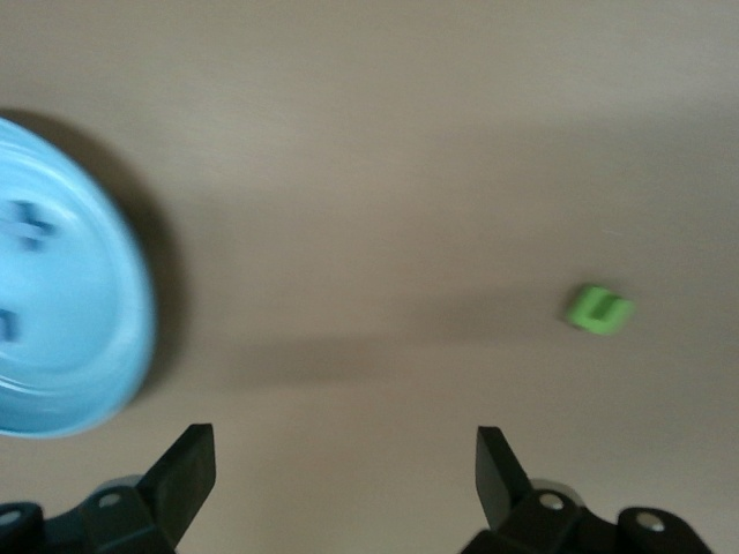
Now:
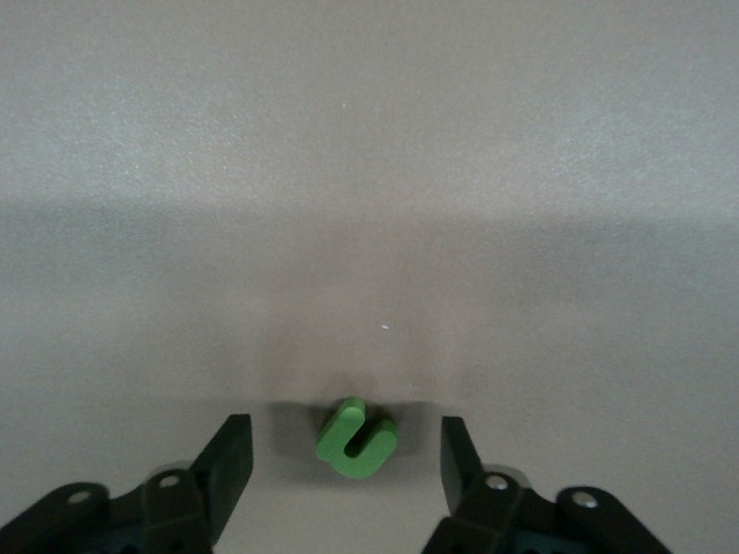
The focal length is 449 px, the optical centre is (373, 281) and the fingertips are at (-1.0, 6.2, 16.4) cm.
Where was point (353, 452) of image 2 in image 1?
[596, 317]
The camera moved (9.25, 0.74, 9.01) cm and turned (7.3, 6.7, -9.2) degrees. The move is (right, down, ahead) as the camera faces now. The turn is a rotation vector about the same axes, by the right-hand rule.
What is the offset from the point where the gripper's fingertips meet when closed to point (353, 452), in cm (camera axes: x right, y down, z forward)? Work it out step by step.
In image 1: (596, 317)
Lens distortion: small
With the camera's turn undone = (596, 317) rotated by (-7.3, -6.7, 9.2) degrees = (525, 403)
Shift in x = 525 - 353 = 172 px
Pixels from centre = 525 - 373 = 152 px
Depth = (focal length * move right - pixels from centre * move ahead) / shift = (449 * 9.25 - 152 * 9.01) / 172 = (4153.25 - 1369.52) / 172 = 2783.73 / 172 = 16.2 cm
Right of the camera = (x - centre x) * depth / focal length = (353 - 373) * 16.2 / 449 = -0.7 cm
Down from the camera = (y - centre y) * depth / focal length = (452 - 281) * 16.2 / 449 = 6.2 cm
Offset = (right, down, depth) - fingertips = (-0.7, 6.2, 16.2) - (-1.0, 6.2, 16.4) = (0.3, 0.0, -0.2) cm
If I closed now, would that point be between the fingertips? yes
